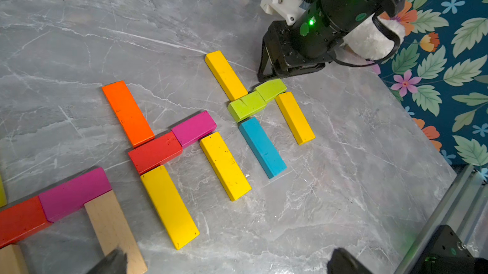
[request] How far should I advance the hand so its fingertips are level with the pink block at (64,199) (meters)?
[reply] 0.106
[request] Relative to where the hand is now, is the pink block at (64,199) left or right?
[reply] left
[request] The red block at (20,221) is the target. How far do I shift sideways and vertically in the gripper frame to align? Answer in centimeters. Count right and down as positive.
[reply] [-20.2, 6.7]
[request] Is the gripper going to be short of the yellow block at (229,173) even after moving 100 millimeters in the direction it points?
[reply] yep
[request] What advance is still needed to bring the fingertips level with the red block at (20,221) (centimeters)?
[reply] 8.3
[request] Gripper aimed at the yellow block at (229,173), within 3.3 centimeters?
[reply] nope
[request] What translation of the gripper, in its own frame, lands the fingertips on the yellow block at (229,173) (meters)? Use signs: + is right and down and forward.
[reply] [-0.005, 0.079, 0.174]
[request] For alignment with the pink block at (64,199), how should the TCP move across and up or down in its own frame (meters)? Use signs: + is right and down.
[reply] [-0.174, 0.062]
